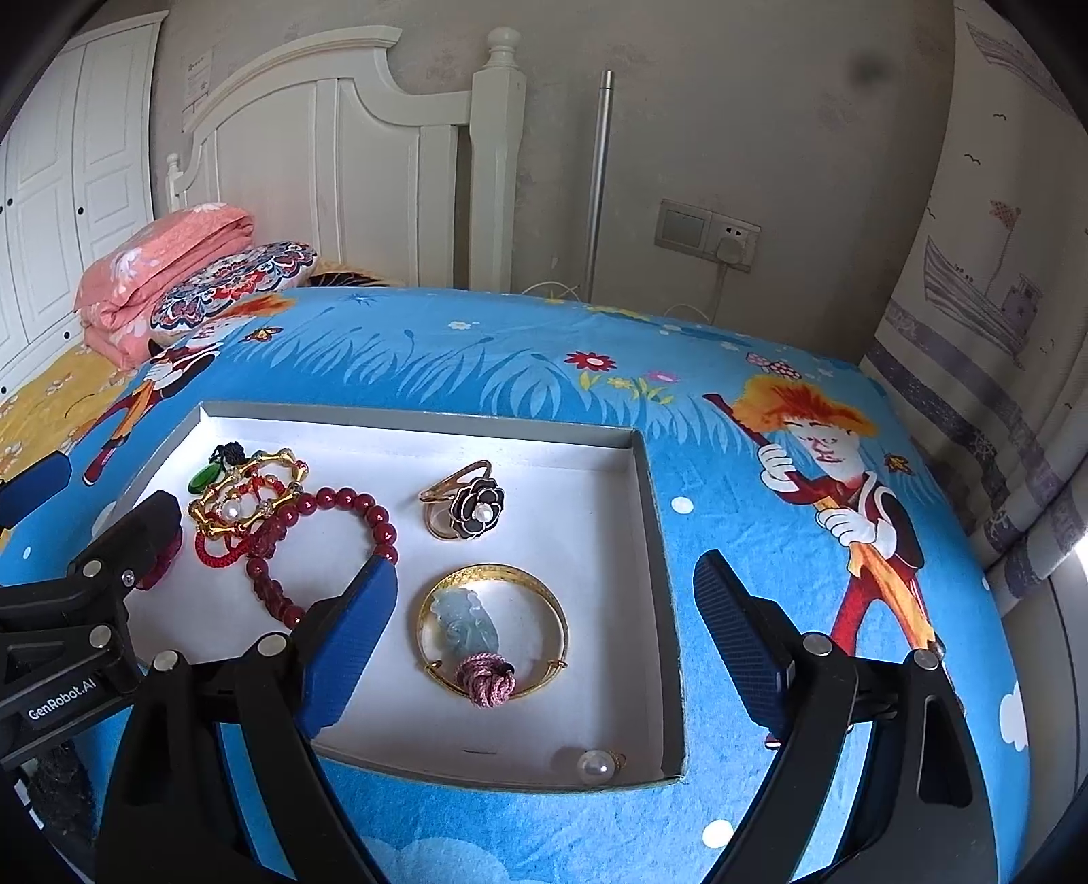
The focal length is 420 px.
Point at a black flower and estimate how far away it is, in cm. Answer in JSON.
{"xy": [477, 504], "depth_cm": 18.5}
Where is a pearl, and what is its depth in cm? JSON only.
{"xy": [595, 766], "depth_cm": 11.6}
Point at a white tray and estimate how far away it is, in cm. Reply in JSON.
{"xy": [579, 520], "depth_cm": 20.9}
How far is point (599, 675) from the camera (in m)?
0.149
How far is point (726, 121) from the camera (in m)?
0.480
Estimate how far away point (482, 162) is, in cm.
60.4
